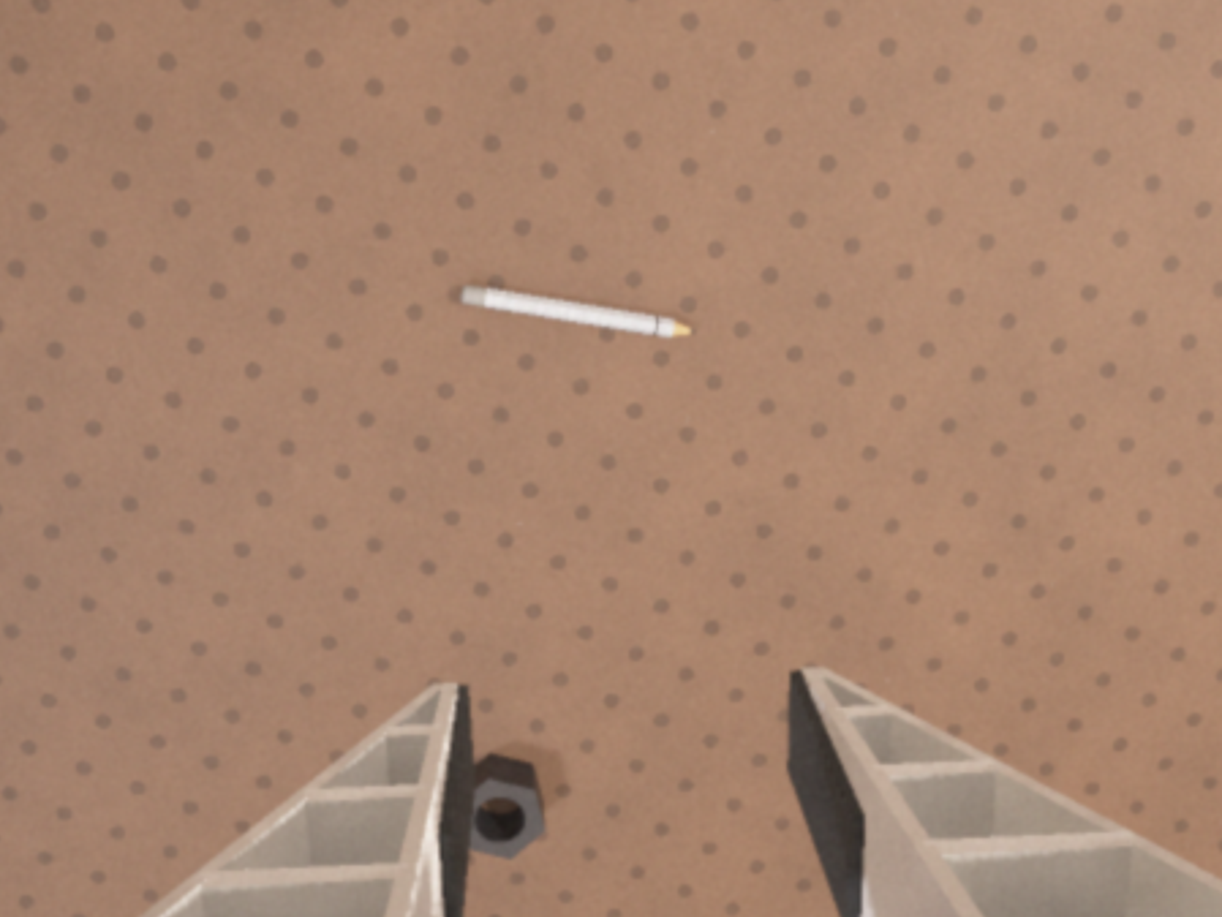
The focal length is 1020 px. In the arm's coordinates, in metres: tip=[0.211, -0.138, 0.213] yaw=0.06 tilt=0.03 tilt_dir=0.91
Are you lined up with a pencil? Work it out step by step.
Pencil: pixel (572, 311)
Where the gripper would land: (555, 319)
Error right in the picture ≈ 0.007 m
Error up in the picture ≈ 0.005 m
Picture right, in the arm's axes = (cos(yaw), sin(yaw)) = (cos(0.06), sin(0.06)) = (0.998, 0.060)
Picture up, in the arm's axes = (-sin(yaw), cos(yaw)) = (-0.060, 0.998)
Move = error right × picture right + error up × picture up = 0.007 × (0.998, 0.060) + 0.005 × (-0.060, 0.998) = (0.007, 0.005) m
Goal = tip + move = (0.211, -0.138) + (0.007, 0.005) = (0.218, -0.133) m
Distance to move = √(0.007² + 0.005²) = 0.009 m
Lined up (within 0.02 m)? 0.009 < 0.02, so yes
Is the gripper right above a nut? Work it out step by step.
Nut: pixel (513, 823)
Where the gripper would land: (555, 319)
Error right in the picture ≈ -0.029 m
Error up in the picture ≈ -0.244 m
Picture right, in the arm's axes = (cos(yaw), sin(yaw)) = (cos(0.06), sin(0.06)) = (0.998, 0.060)
Picture up, in the arm's axes = (-sin(yaw), cos(yaw)) = (-0.060, 0.998)
Move = error right × picture right + error up × picture up = -0.029 × (0.998, 0.060) + (-0.244) × (-0.060, 0.998) = (-0.014, -0.245) m
Goal = tip + move = (0.211, -0.138) + (-0.014, -0.245) = (0.197, -0.383) m
Distance to move = √((-0.014)² + (-0.245)²) = 0.245 m
Lined up (within 0.02 m)? 0.245 ≥ 0.02, so no
